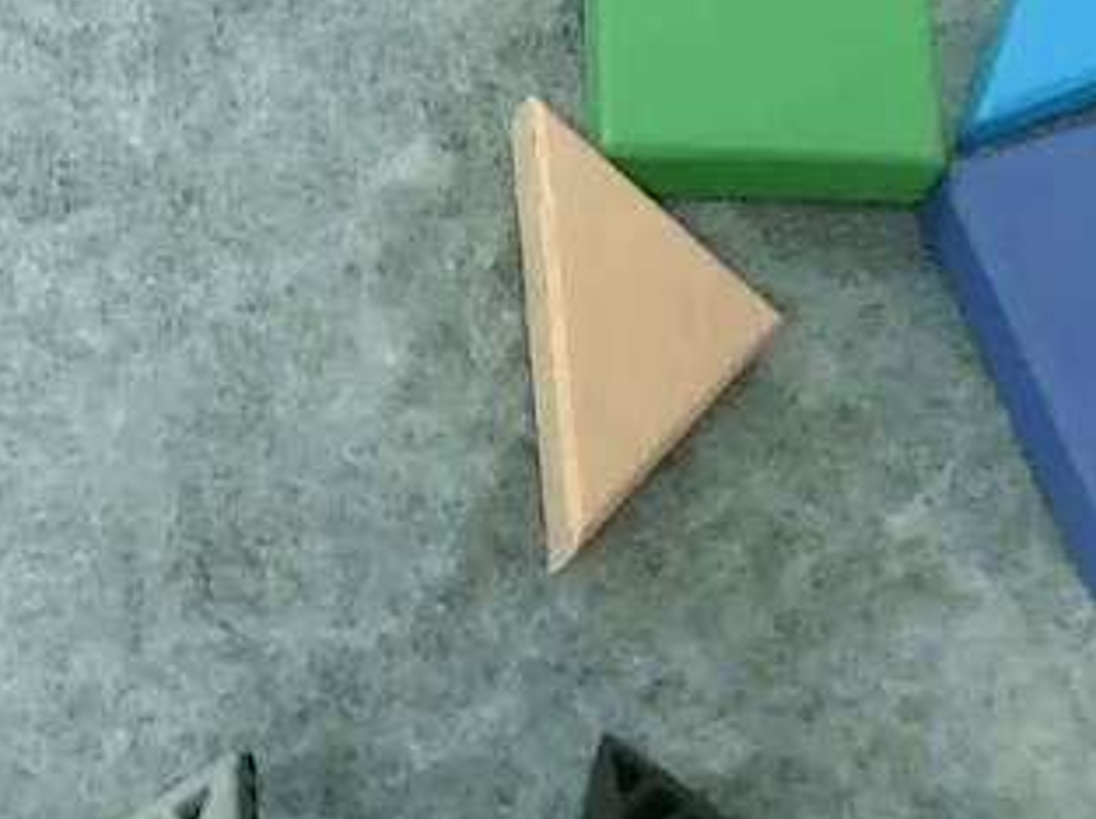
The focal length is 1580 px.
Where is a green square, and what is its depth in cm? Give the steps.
Position in the image: (761, 47)
Edge pixels: (587, 27), (930, 35)
Size in pixels = √((930 - 587)² + (35 - 27)²) = 343 px
True size ≈ 3.5 cm
Distance = focal length · true size / size in pixels = 1580 · 3.5 / 343 = 16.1 cm
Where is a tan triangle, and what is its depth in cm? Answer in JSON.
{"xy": [642, 323], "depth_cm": 15.3}
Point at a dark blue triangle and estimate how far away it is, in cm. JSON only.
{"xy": [1094, 246], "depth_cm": 16.2}
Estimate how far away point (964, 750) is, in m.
0.16
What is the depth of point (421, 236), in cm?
16.3
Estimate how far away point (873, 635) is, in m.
0.16
